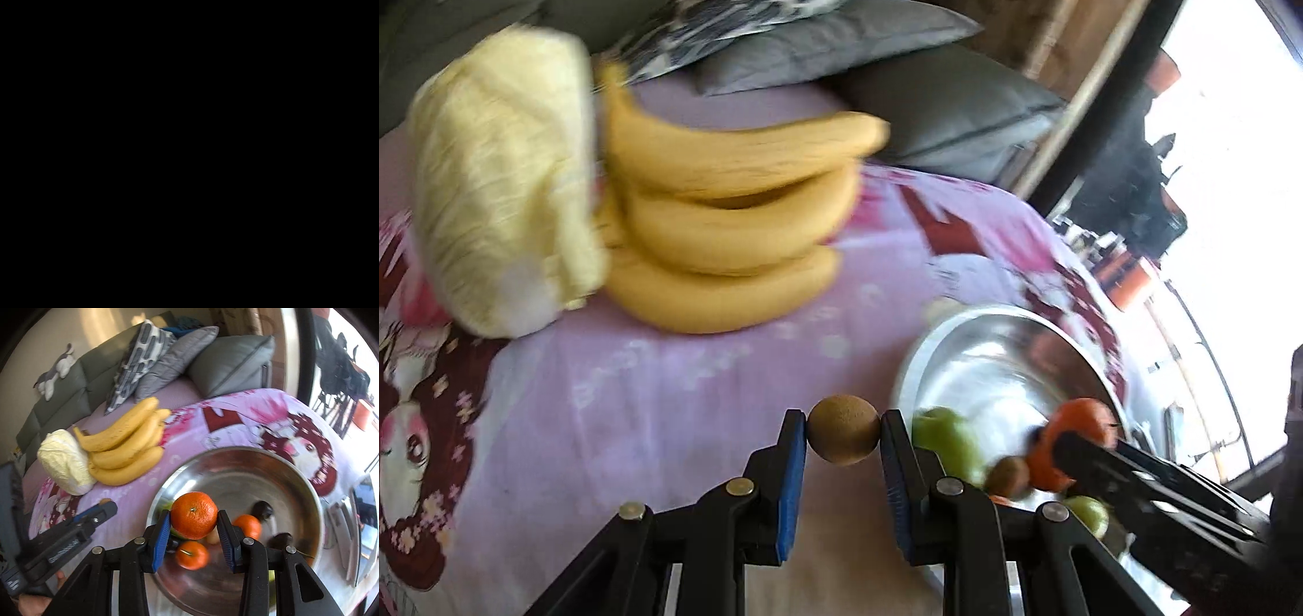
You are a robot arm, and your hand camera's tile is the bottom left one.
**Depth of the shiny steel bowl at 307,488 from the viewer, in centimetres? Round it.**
Roughly 15 centimetres from the viewpoint.

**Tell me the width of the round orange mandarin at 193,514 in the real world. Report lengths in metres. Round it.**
That'd be about 0.04 metres.

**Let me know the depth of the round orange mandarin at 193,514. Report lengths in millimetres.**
Close to 107 millimetres.

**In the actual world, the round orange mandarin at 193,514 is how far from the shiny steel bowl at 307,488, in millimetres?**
Approximately 157 millimetres.

